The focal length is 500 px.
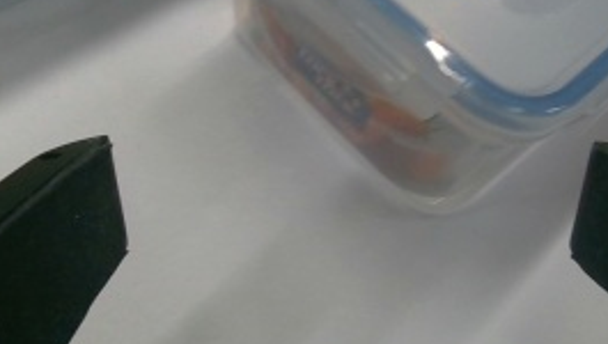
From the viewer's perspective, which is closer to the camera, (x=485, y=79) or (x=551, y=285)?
(x=485, y=79)

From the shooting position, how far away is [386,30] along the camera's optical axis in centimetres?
11.2

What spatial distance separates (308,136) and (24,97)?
0.322ft

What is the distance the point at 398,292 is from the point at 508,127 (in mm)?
67

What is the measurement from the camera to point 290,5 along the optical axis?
0.470 ft

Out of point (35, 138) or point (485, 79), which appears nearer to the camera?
point (485, 79)

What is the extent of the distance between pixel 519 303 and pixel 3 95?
183 millimetres

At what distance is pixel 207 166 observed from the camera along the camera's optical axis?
0.541ft

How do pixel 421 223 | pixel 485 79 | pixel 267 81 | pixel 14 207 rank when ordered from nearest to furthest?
1. pixel 14 207
2. pixel 485 79
3. pixel 421 223
4. pixel 267 81

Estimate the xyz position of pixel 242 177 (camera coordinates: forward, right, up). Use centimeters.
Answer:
(16.4, -2.0, -0.2)

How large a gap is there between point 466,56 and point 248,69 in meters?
0.098

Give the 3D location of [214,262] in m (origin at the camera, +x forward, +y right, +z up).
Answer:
(0.149, -0.027, -0.027)

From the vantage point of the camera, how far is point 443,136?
0.444ft

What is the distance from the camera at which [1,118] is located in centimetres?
16.5

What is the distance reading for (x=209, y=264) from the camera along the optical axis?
149 millimetres

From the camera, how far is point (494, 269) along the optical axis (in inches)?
6.22

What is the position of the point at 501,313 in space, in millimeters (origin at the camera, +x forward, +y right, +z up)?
(151, 61, -43)

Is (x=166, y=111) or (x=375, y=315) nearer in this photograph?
(x=375, y=315)

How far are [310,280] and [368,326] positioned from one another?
2.1cm

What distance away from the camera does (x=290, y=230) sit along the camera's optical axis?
0.157 m

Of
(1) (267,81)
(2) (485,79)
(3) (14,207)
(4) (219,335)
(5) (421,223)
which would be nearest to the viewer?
(3) (14,207)

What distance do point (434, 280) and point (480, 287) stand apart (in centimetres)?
1.5

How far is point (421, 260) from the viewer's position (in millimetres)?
157
